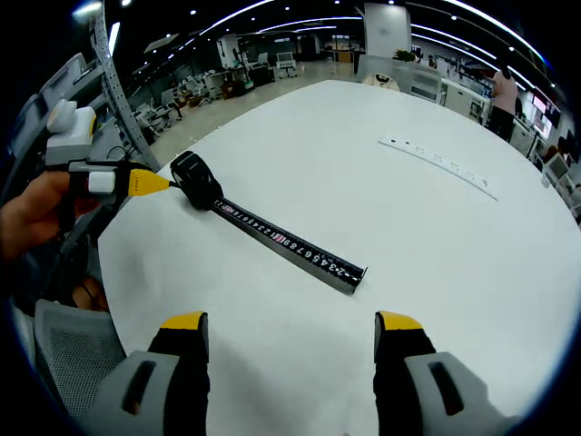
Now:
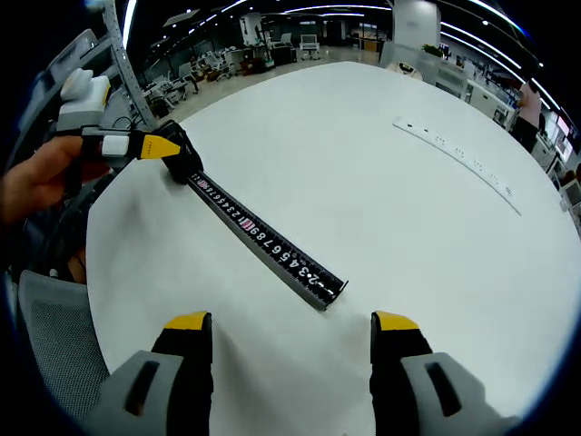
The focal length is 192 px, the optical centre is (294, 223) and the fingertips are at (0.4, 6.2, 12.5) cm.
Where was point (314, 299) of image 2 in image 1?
[344, 285]
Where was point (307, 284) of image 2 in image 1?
[337, 276]
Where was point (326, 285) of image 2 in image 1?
[351, 274]
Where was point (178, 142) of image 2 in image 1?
[200, 172]
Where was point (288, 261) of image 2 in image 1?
[319, 261]
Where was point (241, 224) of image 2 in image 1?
[274, 239]
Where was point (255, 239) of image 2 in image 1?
[289, 248]
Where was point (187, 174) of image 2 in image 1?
[209, 201]
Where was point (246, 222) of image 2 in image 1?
[277, 236]
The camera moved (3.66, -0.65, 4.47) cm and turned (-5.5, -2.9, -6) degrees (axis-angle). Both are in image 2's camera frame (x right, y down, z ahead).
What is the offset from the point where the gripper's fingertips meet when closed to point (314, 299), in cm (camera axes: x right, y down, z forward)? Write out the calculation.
Same point in image 1: (344, 285)
Lens distortion: small
Without the rotation = (344, 285) rotated by (5.5, 2.9, 6) degrees = (347, 271)
Parallax in x = 347 - 314 = 33 px
Pixels from centre = 347 - 294 = 53 px
Depth = (focal length · move right - pixels from centre · move ahead) / parallax = (192 · 3.66 - 53 · 4.47) / 33 = (702.72 - 236.91) / 33 = 465.81 / 33 = 14.1 cm
Right of the camera ≈ 1.6 cm
Down from the camera ≈ 5.9 cm
From the fingertips = (right, down, depth) - fingertips = (1.6, 5.9, 14.1) - (0.4, 6.2, 12.5) = (1.2, -0.3, 1.6) cm
Between the fingers? no
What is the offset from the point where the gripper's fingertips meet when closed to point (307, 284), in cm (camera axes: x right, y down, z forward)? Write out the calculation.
Same point in image 1: (337, 276)
Lens distortion: small
Without the rotation = (337, 276) rotated by (5.5, 2.9, 6) degrees = (341, 262)
Parallax in x = 341 - 307 = 34 px
Pixels from centre = 341 - 294 = 47 px
Depth = (focal length · move right - pixels from centre · move ahead) / parallax = (192 · 3.66 - 47 · 4.47) / 34 = (702.72 - 210.09) / 34 = 492.63 / 34 = 14.5 cm
Right of the camera ≈ 1.0 cm
Down from the camera ≈ 4.8 cm
From the fingertips = (right, down, depth) - fingertips = (1.0, 4.8, 14.5) - (0.4, 6.2, 12.5) = (0.6, -1.4, 2.0) cm
Between the fingers? no
